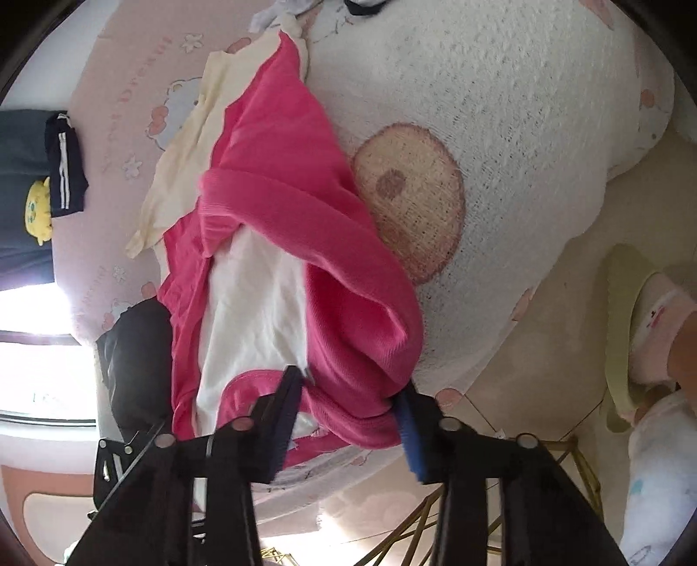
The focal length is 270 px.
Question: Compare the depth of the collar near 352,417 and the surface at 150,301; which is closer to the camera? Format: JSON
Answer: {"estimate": "collar near 352,417"}

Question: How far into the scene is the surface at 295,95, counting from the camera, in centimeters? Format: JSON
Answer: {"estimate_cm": 11.4}

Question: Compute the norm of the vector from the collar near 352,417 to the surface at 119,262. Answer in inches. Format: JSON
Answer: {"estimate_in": 28.9}

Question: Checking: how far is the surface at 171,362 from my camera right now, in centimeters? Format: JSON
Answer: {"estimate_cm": 37.6}

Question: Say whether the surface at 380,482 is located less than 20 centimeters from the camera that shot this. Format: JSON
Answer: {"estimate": false}

